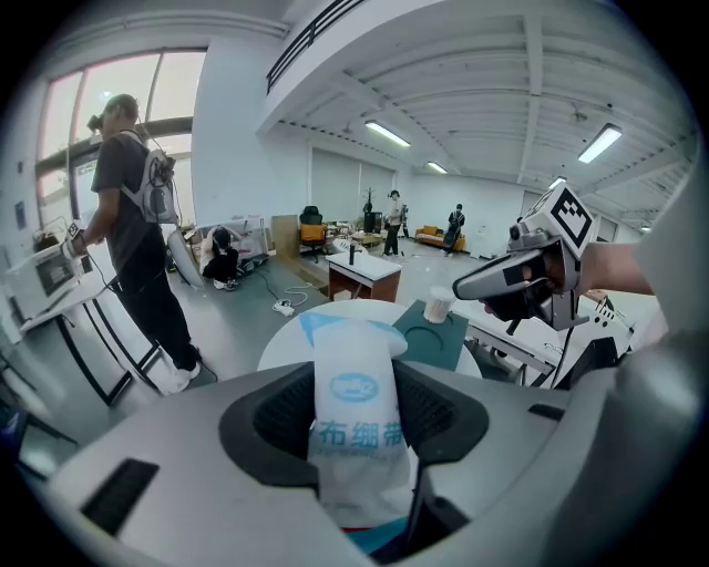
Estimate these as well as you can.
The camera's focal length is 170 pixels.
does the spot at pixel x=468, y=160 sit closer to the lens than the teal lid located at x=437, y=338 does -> no
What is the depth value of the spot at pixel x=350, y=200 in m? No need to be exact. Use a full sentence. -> The estimated depth of the spot at pixel x=350, y=200 from the camera is 4.8 m.
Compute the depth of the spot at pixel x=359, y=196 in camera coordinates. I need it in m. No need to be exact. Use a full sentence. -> The spot at pixel x=359, y=196 is at a depth of 5.0 m.
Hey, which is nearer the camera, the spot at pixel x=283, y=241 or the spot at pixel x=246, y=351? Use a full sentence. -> Of the spot at pixel x=283, y=241 and the spot at pixel x=246, y=351, the one in front from the camera's view is the spot at pixel x=246, y=351.
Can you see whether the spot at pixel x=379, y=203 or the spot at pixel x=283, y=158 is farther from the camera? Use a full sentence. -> Between the spot at pixel x=379, y=203 and the spot at pixel x=283, y=158, the object deeper in the scene is the spot at pixel x=379, y=203.
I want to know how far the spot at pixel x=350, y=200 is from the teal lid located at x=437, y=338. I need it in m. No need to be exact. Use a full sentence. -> Measured point to point, the spot at pixel x=350, y=200 and the teal lid located at x=437, y=338 are 5.2 m apart.
